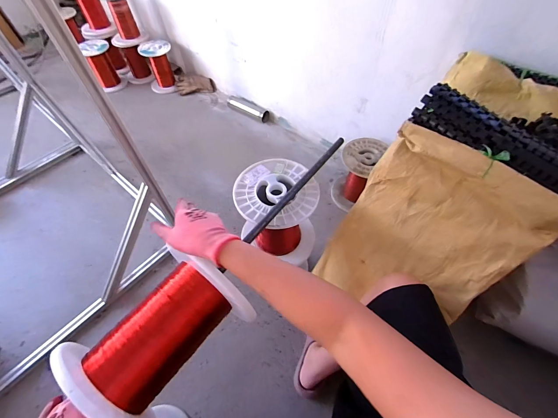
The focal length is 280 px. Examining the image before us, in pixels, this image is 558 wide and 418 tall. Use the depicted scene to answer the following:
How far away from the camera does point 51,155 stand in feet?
4.312

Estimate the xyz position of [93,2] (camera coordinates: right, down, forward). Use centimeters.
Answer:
(-100.8, -112.0, 152.6)

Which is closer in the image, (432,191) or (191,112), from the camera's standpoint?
(432,191)

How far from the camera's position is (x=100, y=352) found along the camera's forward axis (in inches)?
16.10

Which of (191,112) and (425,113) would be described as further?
(191,112)

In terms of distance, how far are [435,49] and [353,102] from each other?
0.323 meters

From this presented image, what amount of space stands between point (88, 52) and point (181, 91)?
19.57 inches

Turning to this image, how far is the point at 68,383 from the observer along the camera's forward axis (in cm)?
35.2

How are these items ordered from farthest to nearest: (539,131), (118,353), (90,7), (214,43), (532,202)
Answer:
(90,7) → (214,43) → (539,131) → (532,202) → (118,353)

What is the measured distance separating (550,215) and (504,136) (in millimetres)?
150

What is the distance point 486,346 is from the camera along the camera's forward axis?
0.796 meters

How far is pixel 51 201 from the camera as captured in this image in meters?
1.191

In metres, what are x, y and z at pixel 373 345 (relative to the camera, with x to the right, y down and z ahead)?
(0.095, 0.137, 0.282)

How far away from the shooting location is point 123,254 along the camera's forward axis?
86.5 centimetres

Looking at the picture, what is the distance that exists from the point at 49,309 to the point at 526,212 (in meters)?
1.333

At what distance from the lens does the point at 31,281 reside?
1.004 metres

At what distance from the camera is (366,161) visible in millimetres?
1009

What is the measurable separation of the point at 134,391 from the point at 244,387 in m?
0.489

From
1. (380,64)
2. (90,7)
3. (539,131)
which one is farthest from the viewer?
(90,7)

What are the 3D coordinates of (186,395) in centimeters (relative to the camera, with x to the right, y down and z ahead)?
(-25.8, 52.1, 78.6)

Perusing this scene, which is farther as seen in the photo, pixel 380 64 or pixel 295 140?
pixel 295 140

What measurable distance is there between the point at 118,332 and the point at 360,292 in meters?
0.507

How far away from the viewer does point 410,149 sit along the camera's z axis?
0.563m
